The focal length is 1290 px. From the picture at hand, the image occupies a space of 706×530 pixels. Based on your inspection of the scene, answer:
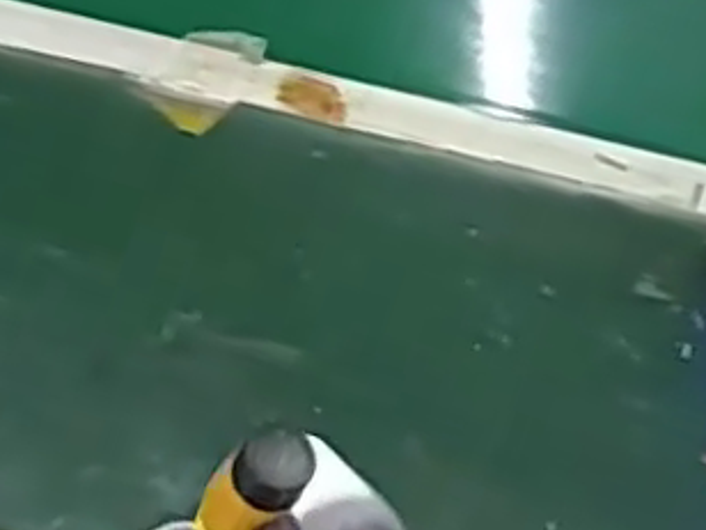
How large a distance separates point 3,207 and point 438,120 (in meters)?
0.247

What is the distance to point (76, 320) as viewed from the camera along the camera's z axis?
554 millimetres

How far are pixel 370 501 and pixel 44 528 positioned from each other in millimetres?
128

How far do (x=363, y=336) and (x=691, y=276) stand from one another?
0.180 m

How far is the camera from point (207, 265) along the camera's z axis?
59.9 centimetres

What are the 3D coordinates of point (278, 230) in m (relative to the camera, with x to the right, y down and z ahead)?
(-0.037, -0.016, 0.622)

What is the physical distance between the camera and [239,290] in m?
0.592

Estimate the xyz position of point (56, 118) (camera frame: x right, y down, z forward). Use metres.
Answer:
(-0.150, -0.075, 0.638)

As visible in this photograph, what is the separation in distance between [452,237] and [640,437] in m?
0.127

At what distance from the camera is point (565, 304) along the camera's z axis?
636 mm

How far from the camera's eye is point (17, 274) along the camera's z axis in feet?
1.856

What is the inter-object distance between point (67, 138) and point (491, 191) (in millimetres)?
213

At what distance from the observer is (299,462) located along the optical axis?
1.312ft

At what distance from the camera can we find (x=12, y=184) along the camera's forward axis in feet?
1.977

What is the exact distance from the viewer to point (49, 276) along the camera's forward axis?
568 millimetres

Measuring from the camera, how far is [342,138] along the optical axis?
67.0 centimetres

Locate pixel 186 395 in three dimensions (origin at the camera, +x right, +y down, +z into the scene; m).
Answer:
(-0.071, 0.056, 0.542)
